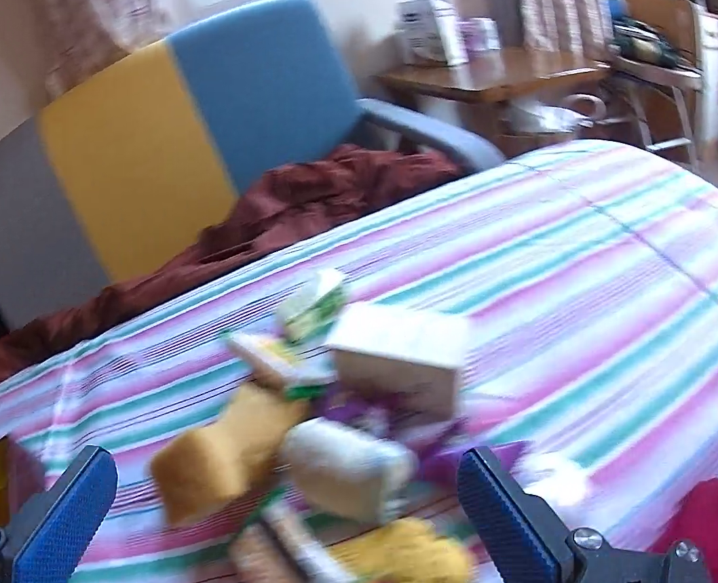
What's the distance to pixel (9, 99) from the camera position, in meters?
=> I'd estimate 0.811 m.
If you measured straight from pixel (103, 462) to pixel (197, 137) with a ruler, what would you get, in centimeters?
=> Roughly 93.2 cm in a straight line.
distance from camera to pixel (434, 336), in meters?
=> Close to 0.283 m.
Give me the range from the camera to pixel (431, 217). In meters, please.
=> I'd say 0.500 m.
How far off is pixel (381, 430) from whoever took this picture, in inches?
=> I'd estimate 10.5 in.
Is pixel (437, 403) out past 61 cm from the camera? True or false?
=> false
